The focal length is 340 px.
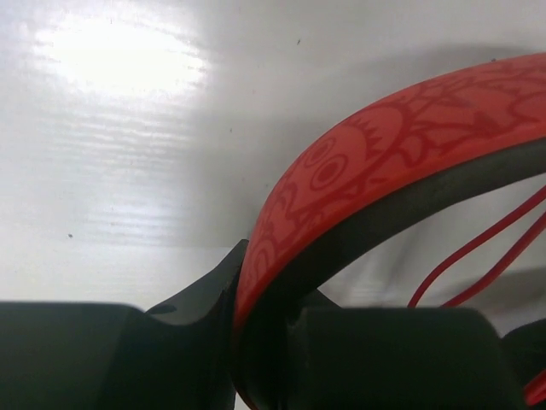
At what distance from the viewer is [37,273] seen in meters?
0.15

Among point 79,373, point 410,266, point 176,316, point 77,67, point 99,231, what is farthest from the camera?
point 410,266

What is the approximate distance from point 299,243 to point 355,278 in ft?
0.36

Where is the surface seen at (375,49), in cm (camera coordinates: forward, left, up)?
(12.5, -3.9, 6.0)

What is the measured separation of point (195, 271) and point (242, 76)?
9.0 centimetres

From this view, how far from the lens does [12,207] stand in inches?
5.40

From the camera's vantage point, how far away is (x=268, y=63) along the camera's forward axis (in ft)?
0.41

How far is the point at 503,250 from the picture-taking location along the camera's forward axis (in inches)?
6.75

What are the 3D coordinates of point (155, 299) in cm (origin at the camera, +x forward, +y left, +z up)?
(16.3, 5.7, -4.5)

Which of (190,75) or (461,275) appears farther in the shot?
(461,275)

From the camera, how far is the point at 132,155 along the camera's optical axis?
0.436ft

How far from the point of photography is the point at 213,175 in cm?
14.0

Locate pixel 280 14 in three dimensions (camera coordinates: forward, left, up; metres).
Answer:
(0.117, -0.003, 0.068)

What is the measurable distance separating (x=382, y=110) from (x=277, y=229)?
1.52 inches

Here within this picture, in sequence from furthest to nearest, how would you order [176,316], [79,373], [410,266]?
[410,266], [176,316], [79,373]

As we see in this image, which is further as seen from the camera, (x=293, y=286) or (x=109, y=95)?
(x=109, y=95)

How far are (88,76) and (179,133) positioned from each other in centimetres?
3.7

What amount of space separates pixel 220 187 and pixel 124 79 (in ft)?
0.18

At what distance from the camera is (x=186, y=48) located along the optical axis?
119 millimetres

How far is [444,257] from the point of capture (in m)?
0.17

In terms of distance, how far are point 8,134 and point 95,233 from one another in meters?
0.05

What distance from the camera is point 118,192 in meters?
0.14

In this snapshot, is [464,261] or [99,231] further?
[464,261]
